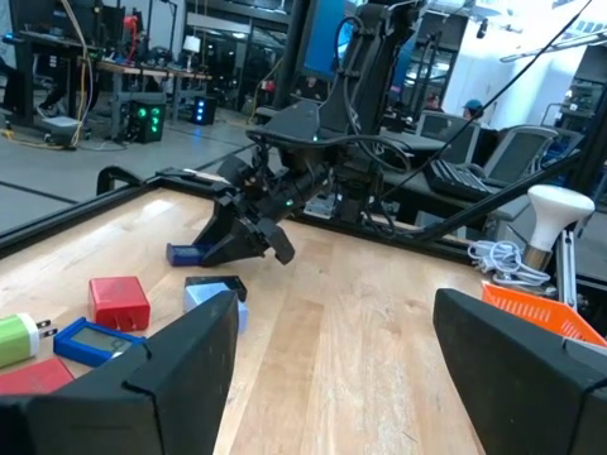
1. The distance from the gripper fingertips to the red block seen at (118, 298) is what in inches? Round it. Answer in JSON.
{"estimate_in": 12}
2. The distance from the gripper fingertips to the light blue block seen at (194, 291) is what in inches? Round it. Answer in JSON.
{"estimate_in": 13}
